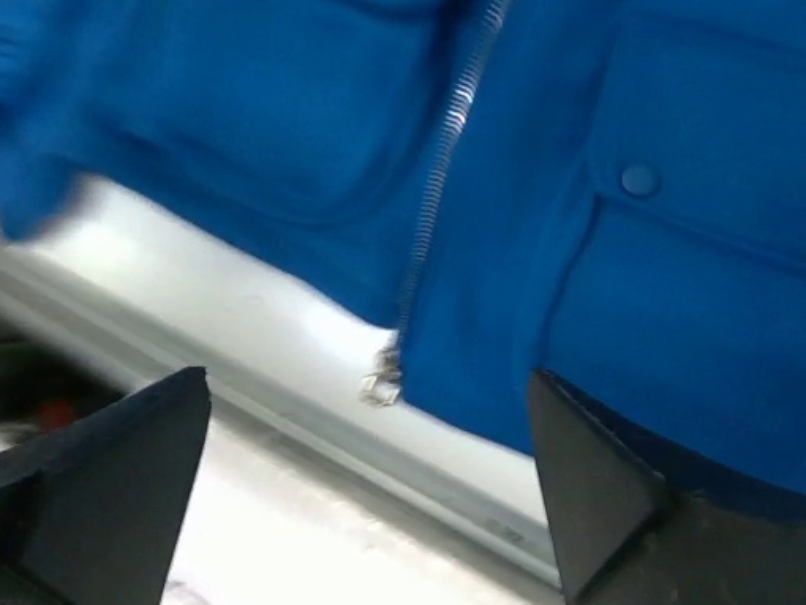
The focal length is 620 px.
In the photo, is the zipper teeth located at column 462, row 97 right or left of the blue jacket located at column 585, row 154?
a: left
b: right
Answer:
a
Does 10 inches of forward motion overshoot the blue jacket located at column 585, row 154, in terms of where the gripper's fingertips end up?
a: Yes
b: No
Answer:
a
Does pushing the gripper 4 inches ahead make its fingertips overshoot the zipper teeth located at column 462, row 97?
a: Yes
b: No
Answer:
b
